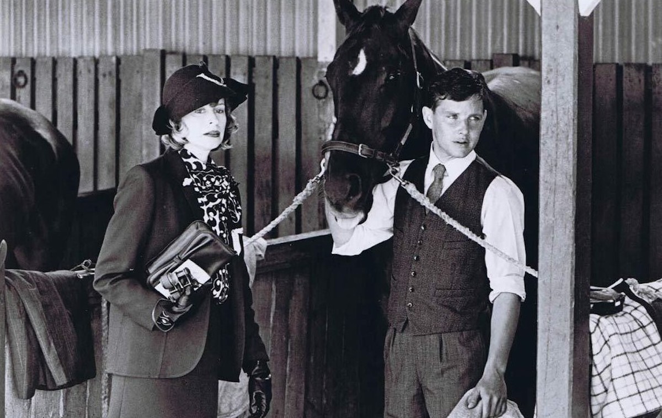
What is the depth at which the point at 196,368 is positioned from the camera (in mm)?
2951

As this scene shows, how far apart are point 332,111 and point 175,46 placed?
4.94 ft

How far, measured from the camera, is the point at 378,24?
3.52 metres

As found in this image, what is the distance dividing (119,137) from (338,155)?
465 cm

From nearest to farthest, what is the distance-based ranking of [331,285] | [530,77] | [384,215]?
[384,215]
[331,285]
[530,77]

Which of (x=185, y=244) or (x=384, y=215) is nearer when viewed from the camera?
(x=185, y=244)

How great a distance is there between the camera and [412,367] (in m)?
3.28

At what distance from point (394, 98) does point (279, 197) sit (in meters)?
3.89

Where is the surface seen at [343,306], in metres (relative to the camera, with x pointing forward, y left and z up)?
(4.61, -0.06, -0.49)

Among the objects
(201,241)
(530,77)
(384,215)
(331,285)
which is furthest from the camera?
(530,77)

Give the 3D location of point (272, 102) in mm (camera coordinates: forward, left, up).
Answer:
(7258, 464, 836)

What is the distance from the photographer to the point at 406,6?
141 inches

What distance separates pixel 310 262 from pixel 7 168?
2.10 meters

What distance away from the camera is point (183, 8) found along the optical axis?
7.46 meters

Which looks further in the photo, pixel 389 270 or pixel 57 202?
pixel 57 202

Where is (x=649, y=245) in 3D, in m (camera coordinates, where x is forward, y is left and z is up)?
(6.54, -2.27, -0.26)

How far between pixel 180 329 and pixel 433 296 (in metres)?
0.90

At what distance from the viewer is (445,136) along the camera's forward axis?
10.9ft

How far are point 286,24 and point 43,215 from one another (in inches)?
102

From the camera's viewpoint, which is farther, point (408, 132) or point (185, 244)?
point (408, 132)

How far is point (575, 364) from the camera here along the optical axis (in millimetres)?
3111

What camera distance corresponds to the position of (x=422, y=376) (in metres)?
3.26

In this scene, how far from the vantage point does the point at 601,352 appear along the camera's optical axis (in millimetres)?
3568
